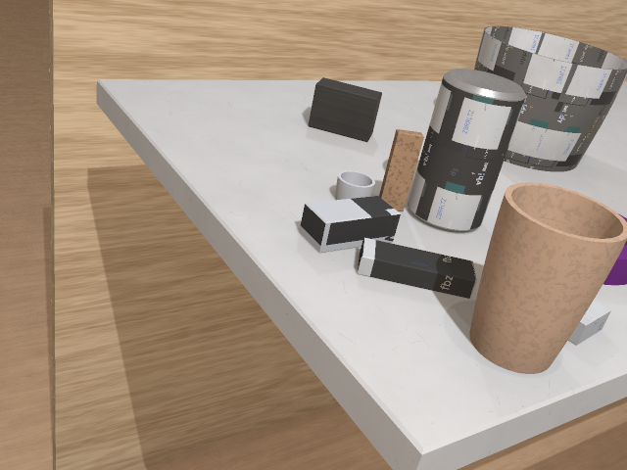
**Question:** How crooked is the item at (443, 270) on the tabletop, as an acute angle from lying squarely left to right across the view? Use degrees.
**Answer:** 7

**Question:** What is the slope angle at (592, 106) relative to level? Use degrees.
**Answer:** 85

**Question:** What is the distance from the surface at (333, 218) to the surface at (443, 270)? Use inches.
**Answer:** 3

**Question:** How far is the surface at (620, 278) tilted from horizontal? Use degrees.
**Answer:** 90

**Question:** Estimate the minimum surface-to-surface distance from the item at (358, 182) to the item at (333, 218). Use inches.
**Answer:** 1

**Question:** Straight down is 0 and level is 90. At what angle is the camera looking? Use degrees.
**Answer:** 61

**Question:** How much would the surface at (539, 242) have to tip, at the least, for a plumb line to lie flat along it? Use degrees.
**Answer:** 1

